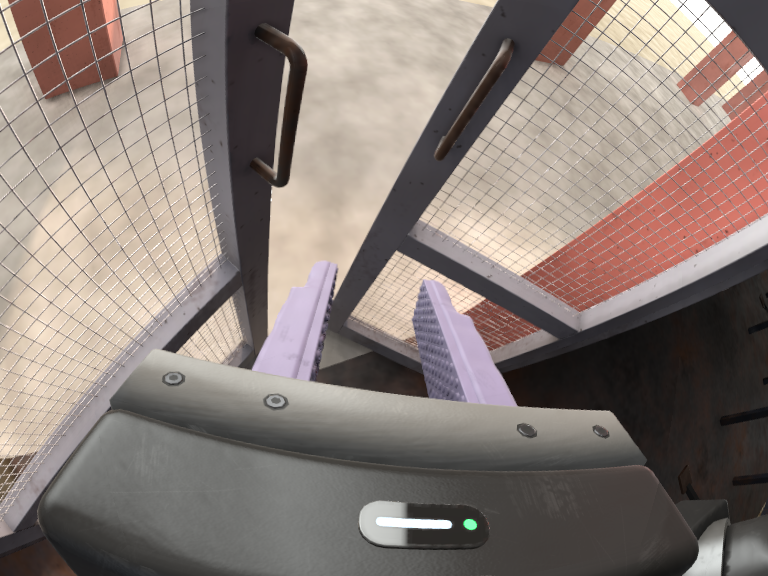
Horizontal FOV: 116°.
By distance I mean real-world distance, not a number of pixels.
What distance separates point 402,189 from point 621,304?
429 mm

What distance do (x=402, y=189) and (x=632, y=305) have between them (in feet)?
1.412

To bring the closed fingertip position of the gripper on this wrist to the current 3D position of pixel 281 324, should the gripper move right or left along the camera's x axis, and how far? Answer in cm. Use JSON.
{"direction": "left", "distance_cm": 2.8}

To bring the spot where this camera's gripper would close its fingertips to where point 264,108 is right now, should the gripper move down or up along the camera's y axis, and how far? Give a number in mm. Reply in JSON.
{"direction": "up", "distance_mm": 155}

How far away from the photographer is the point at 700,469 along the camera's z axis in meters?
1.521

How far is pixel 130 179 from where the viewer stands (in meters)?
1.197

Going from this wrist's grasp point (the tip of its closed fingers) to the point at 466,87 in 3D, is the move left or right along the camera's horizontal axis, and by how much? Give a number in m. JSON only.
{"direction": "right", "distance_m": 0.091}

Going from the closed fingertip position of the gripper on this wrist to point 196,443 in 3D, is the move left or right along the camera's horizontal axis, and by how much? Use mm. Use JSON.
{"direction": "left", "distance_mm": 25}

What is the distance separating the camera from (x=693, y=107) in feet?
12.882

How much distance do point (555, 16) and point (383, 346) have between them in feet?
3.311

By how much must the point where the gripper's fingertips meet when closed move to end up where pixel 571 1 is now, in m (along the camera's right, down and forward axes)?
(0.164, -0.248, 0.047)

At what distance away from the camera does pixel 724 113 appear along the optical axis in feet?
16.848

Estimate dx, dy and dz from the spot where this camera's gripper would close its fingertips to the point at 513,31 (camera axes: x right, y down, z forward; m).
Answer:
(0.124, -0.240, 0.096)

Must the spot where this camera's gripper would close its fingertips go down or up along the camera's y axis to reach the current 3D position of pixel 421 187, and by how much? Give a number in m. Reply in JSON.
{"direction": "up", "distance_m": 0.143}

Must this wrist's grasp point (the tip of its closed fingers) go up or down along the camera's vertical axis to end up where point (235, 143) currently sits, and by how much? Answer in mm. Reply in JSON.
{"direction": "up", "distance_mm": 126}

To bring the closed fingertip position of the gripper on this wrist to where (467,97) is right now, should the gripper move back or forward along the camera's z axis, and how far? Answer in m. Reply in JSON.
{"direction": "forward", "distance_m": 0.181}

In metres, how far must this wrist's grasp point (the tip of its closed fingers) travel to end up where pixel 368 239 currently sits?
0.504

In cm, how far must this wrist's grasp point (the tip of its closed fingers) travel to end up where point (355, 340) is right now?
104.2

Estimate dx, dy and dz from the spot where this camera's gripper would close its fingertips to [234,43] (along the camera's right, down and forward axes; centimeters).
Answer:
(-9.3, -16.2, 1.3)

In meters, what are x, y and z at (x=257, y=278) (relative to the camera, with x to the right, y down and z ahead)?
(-0.212, -0.016, 0.614)
